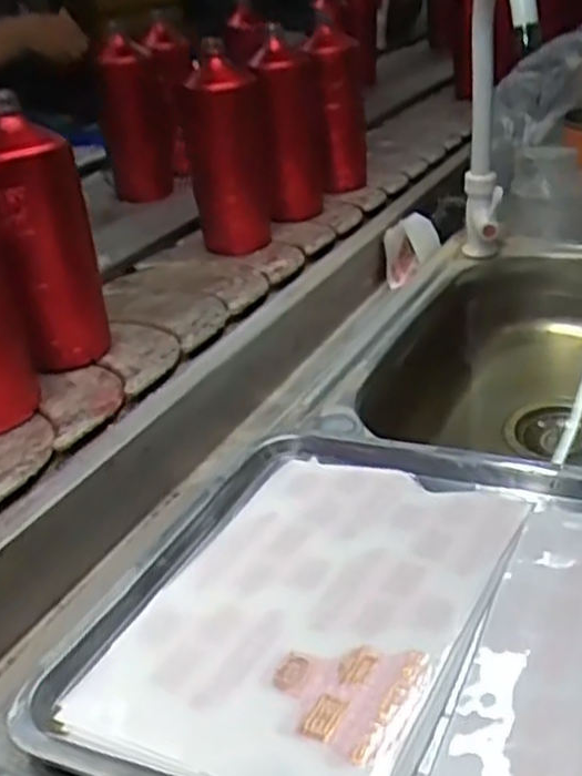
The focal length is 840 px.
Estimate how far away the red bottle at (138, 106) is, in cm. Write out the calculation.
Edges: (113, 30), (152, 202)
Physical size: about 22.6 cm
Size in the image = sqrt((152 - 113)^2 + (202 - 30)^2) = 176 px
Distance = focal length * physical size / size in the image = 840 * 22.6 / 176 = 107.9 cm
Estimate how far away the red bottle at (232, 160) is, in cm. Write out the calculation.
Edges: (213, 36), (237, 256)
Physical size: about 23.5 cm
Size in the image = sqrt((237 - 213)^2 + (256 - 36)^2) = 221 px
Distance = focal length * physical size / size in the image = 840 * 23.5 / 221 = 89.3 cm
